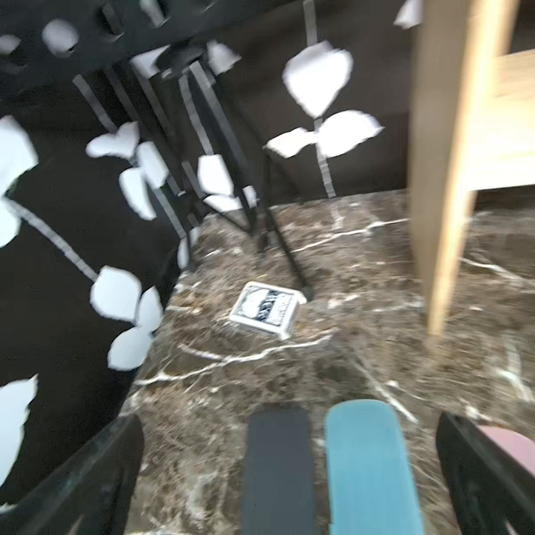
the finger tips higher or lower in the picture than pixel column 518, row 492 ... higher
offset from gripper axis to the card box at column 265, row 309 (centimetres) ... 3.7 left, 16.5 down
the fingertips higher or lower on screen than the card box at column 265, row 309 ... lower
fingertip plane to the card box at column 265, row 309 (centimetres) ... 29.1
